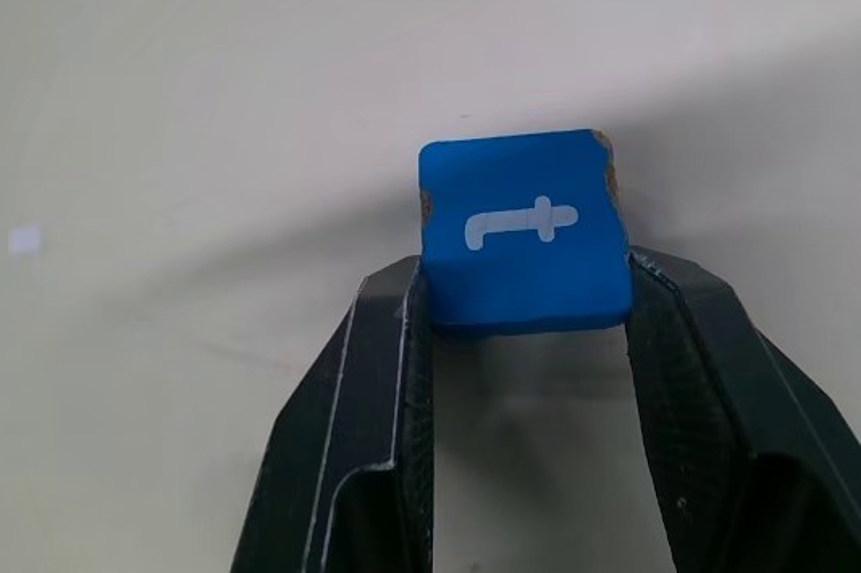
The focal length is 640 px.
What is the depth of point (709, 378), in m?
0.066
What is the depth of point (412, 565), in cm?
6.6
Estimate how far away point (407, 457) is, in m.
0.061
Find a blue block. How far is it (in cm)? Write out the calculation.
Pixel: (525, 239)
Edges: (424, 243), (622, 226)
Size in pixels = √((622 − 424)² + (243 − 226)²) = 199 px
True size ≈ 3.0 cm
Distance from the camera = focal length × true size ÷ size in pixels = 640 × 3.0 ÷ 199 = 9.6 cm
